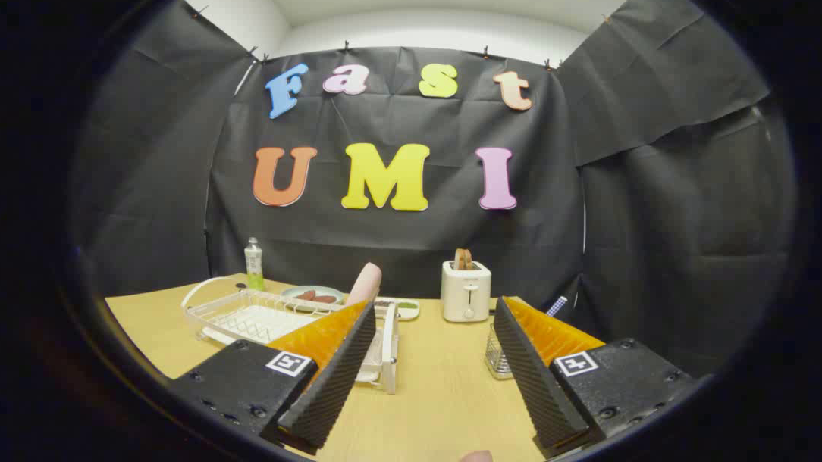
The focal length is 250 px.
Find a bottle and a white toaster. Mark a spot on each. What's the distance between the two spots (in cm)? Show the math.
Bottle: at (253, 263), depth ≈ 58.4 cm
White toaster: at (465, 291), depth ≈ 59.0 cm
Difference across the image ≈ 65.3 cm
Depth difference = 59.0 − 58.4 = 0.6 cm
Total distance = √(difference across the image² + depth difference²) = √(65.3² + 0.6²) = 65.3 cm
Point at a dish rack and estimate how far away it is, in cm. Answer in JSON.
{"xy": [250, 316], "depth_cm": 39.4}
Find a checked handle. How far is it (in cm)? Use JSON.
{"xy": [556, 306], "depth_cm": 33.8}
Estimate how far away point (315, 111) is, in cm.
94.8
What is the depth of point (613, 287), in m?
0.725
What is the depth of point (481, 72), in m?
1.117
